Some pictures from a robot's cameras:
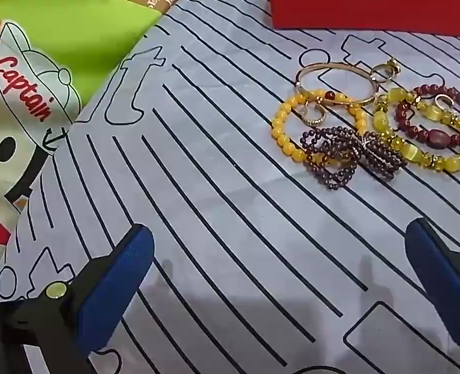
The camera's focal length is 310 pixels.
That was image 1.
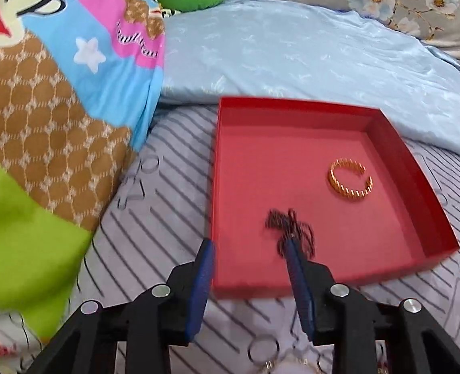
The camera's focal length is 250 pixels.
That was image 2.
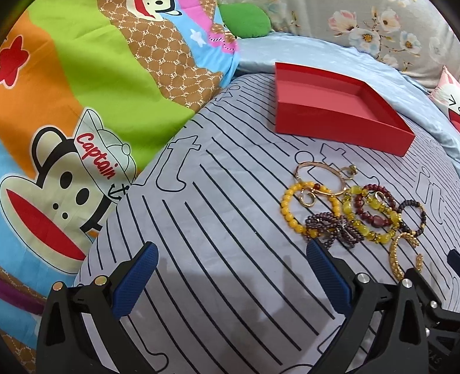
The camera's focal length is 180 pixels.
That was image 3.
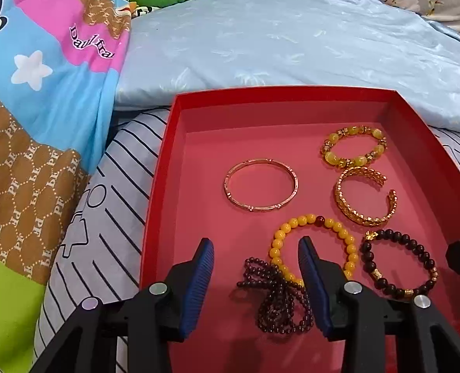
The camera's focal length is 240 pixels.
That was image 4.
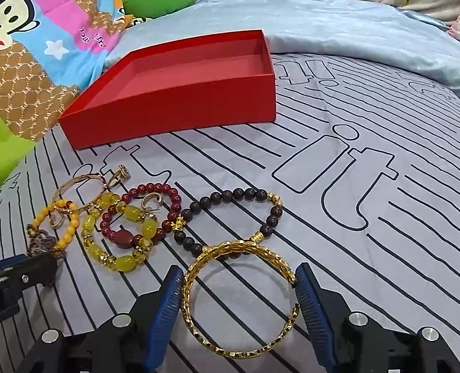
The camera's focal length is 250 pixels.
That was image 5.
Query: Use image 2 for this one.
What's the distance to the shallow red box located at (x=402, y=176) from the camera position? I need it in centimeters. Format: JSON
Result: {"value_cm": 26.1}
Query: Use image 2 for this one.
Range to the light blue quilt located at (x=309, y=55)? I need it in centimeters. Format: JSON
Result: {"value_cm": 44.7}
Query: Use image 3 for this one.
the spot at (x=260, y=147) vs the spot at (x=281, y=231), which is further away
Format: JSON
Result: {"value": "spot at (x=260, y=147)"}
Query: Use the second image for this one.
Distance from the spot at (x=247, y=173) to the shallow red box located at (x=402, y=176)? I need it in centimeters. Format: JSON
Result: {"value_cm": 20.1}
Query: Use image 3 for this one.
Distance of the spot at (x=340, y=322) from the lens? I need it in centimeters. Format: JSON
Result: {"value_cm": 9.6}
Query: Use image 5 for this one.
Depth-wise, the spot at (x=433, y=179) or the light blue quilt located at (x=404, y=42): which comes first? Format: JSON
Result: {"value": "spot at (x=433, y=179)"}
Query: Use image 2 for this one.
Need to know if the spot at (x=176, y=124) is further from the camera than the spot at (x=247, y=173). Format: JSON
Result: {"value": true}
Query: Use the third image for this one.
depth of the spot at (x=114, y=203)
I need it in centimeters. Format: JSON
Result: {"value_cm": 23.7}
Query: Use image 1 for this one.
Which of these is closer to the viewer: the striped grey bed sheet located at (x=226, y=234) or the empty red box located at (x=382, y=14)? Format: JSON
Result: {"value": "striped grey bed sheet"}
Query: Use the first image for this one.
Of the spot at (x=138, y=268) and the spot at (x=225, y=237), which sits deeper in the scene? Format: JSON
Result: {"value": "spot at (x=225, y=237)"}
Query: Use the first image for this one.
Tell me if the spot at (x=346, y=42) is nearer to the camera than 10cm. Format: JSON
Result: {"value": false}
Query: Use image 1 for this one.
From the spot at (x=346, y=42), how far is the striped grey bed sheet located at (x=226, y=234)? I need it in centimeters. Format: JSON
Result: {"value_cm": 18.7}
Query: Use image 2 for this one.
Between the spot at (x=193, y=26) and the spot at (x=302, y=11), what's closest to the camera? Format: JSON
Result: {"value": "spot at (x=193, y=26)"}
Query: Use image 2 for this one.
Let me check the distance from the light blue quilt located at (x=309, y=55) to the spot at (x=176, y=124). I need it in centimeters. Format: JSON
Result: {"value_cm": 32.4}
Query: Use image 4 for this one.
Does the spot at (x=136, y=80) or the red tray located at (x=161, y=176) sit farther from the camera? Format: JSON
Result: {"value": "spot at (x=136, y=80)"}
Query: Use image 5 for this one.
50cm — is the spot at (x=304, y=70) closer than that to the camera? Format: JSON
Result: {"value": true}
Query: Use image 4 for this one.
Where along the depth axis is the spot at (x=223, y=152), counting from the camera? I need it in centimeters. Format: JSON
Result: {"value_cm": 22.6}
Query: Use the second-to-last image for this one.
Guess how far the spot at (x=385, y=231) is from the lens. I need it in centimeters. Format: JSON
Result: {"value_cm": 15.6}
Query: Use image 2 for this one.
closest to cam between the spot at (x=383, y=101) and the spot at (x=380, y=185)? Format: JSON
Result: {"value": "spot at (x=380, y=185)"}
